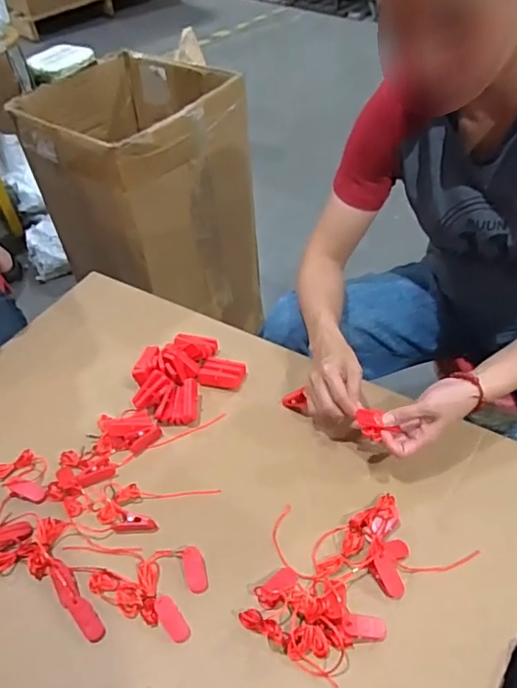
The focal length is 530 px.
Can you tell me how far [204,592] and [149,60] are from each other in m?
1.159

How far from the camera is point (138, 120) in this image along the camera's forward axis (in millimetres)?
1363

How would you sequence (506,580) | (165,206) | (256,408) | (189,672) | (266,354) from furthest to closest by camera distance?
(165,206) → (266,354) → (256,408) → (506,580) → (189,672)

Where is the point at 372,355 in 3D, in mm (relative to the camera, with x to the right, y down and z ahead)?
(188, 25, 897)

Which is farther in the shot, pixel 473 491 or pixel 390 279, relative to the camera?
pixel 390 279

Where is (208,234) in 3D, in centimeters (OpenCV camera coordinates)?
(-10.6, -21.9, 116.4)

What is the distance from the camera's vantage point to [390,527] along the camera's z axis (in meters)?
0.580

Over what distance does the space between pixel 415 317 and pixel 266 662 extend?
0.591 meters

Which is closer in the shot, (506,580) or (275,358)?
(506,580)

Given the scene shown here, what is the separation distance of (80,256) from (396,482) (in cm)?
90.6

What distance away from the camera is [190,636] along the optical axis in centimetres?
50.6

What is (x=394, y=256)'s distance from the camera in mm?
1744

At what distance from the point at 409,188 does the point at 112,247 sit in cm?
59.9

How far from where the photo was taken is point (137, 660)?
49.4 centimetres

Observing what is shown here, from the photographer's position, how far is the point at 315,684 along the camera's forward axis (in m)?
0.468

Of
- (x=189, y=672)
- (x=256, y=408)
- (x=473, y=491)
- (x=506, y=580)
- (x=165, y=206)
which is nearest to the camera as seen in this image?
(x=189, y=672)

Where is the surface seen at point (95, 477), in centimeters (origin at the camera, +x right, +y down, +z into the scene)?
(-20.6, 17.0, 64.4)

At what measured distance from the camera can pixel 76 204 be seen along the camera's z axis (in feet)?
3.679

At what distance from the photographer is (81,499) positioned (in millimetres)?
631

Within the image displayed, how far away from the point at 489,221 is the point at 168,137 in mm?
557

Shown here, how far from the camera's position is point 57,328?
2.935ft

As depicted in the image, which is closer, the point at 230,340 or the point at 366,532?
the point at 366,532

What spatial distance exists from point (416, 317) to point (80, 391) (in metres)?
0.546
